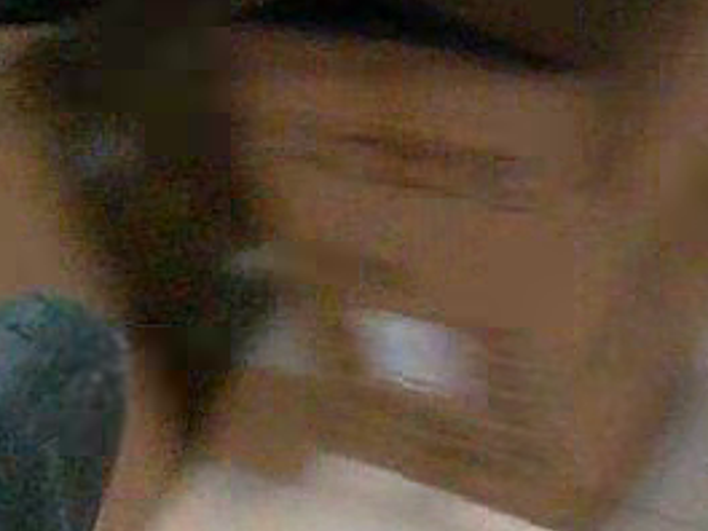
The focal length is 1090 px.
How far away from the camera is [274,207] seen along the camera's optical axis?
39.59 inches

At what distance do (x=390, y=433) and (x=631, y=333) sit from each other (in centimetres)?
30.4

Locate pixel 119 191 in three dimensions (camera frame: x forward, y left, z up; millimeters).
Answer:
(954, 202, 64)

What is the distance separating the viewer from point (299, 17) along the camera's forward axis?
0.88 m

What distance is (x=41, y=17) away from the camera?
0.93m

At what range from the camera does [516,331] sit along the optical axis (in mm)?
921

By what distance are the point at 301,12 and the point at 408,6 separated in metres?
0.09

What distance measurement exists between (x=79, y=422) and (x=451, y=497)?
104.8cm

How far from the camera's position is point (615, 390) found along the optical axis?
942 millimetres

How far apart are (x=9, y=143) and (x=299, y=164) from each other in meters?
0.24

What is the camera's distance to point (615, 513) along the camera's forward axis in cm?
103.5

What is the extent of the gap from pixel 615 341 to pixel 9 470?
34.21 inches

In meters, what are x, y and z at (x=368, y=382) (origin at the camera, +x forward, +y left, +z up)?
(1.090, -0.016, -0.117)

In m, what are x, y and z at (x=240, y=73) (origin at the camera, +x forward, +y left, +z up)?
(0.927, 0.095, 0.162)

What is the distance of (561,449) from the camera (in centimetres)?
97.1

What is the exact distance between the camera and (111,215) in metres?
0.95

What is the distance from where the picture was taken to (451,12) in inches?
32.58
